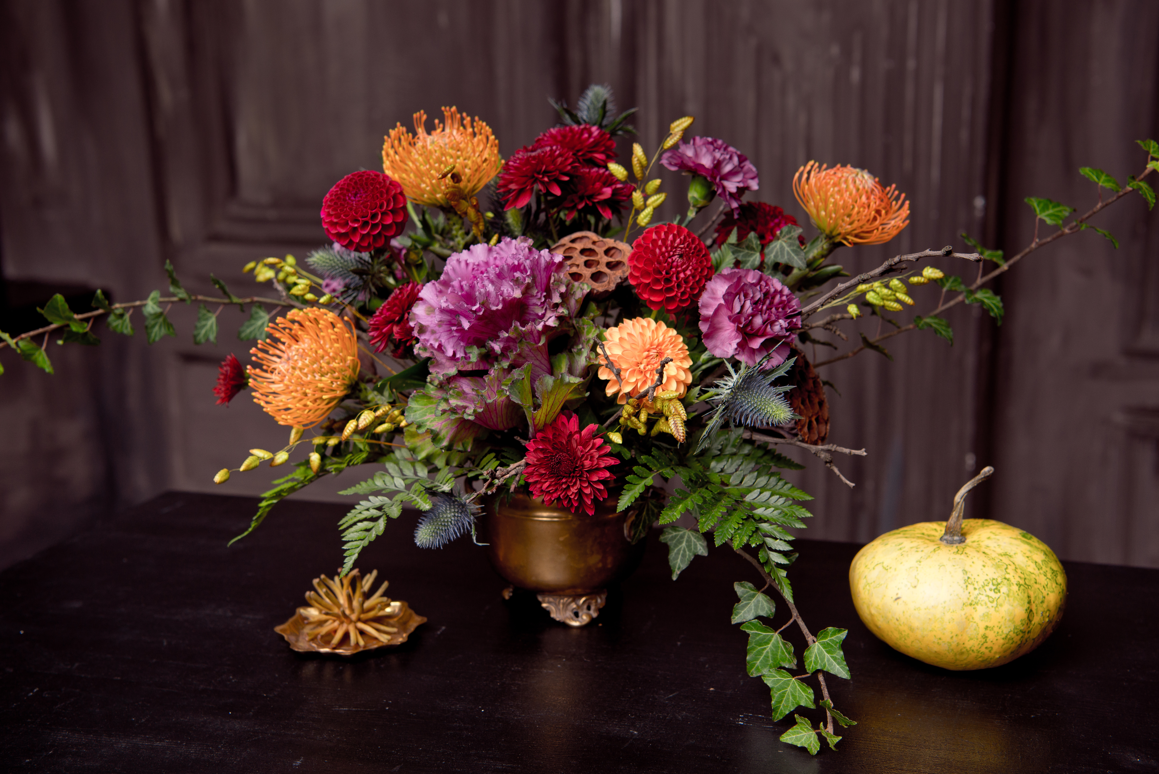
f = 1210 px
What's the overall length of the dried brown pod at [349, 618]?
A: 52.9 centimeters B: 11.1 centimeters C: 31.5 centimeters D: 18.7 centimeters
B
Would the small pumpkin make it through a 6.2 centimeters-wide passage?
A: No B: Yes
A
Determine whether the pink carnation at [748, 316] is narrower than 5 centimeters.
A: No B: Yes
A
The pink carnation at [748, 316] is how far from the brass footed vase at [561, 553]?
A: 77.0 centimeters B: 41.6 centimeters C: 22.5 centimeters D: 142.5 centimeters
C
